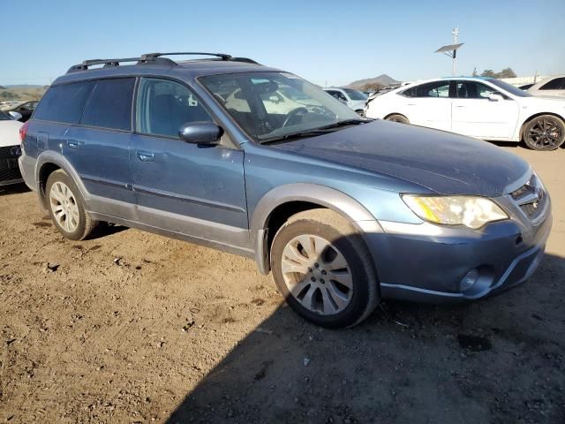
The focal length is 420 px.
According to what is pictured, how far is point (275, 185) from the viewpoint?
2.63 m

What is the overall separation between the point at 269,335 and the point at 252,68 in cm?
225

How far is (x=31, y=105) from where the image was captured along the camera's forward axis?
674 inches

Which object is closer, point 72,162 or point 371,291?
point 371,291

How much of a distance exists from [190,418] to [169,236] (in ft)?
5.47

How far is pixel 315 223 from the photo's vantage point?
2516mm

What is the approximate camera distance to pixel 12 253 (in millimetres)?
4254

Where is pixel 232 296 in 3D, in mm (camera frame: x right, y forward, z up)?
(-383, 3199, -648)

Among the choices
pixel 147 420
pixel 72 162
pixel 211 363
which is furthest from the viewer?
pixel 72 162

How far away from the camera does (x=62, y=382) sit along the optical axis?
2367 mm

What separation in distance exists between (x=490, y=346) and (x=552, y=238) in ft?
6.10

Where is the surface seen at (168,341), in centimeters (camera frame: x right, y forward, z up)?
(-74, 271, -84)

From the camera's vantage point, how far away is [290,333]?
268 cm

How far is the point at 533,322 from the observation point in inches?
103

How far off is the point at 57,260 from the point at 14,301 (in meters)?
0.77

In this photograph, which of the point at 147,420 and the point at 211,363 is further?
the point at 211,363

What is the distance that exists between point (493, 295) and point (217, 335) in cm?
169

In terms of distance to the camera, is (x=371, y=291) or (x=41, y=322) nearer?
(x=371, y=291)

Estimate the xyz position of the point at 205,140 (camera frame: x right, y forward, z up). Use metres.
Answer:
(-0.52, 2.80, 0.48)

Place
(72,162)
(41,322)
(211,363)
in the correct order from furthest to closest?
(72,162), (41,322), (211,363)

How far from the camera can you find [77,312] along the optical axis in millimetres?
3113

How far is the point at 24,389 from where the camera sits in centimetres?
233

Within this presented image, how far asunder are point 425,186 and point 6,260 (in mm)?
3989
